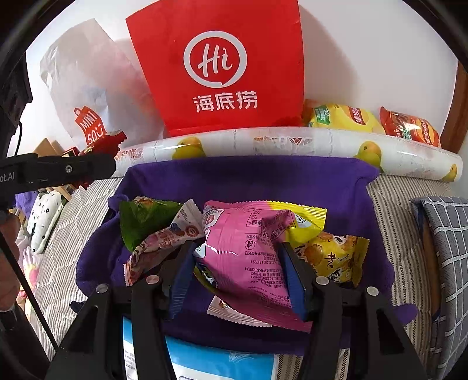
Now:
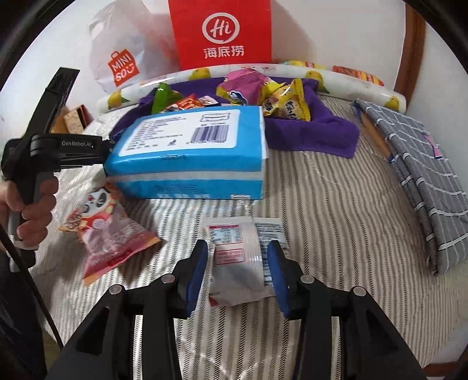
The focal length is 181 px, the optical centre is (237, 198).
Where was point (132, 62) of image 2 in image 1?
[99, 122]
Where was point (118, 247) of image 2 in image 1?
out of view
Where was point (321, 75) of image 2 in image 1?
[380, 149]
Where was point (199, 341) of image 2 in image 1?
out of view
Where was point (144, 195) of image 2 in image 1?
out of view
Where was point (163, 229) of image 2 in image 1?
out of view
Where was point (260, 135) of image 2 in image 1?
out of view
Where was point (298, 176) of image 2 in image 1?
out of view
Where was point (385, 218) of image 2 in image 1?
out of view
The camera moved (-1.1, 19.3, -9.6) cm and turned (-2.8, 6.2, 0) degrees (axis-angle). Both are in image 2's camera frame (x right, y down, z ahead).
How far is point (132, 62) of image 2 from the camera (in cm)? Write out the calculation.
In image 1: (99, 122)
Lens distortion: too large to triangulate
Depth by eye ≈ 29.6 cm
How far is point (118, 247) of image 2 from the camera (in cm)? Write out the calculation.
In image 1: out of view, so can't triangulate
Depth by eye ≈ 11.9 cm
